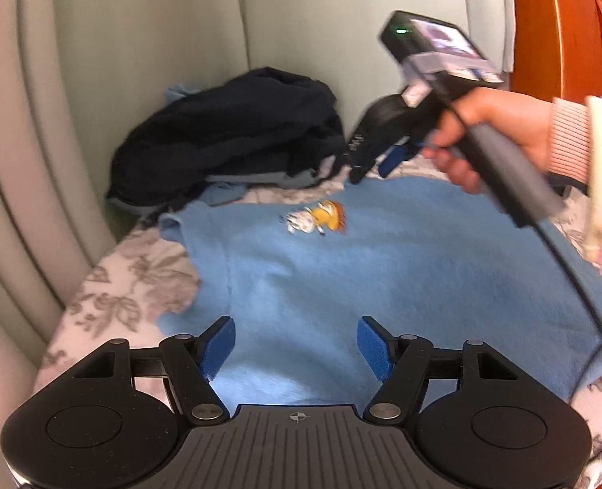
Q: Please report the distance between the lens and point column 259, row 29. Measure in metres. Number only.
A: 0.400
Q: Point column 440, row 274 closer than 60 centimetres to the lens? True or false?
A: True.
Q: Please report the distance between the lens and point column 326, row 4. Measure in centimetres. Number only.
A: 35.9
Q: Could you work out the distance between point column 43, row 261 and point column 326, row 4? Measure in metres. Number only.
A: 0.521
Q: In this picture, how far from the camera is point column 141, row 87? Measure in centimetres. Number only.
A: 41.0
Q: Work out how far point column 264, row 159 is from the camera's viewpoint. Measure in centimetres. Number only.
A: 39.9
